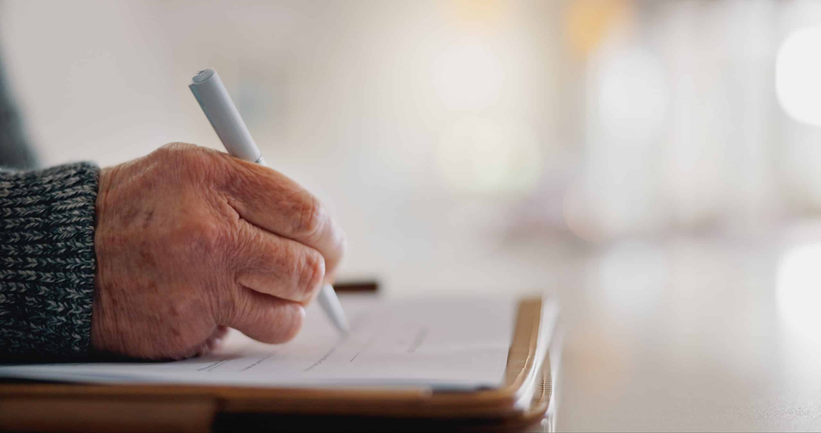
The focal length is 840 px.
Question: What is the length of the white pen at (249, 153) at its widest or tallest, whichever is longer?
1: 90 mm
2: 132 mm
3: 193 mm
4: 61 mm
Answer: 2

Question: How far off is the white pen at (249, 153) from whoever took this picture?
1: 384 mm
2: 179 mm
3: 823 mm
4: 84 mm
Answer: 1

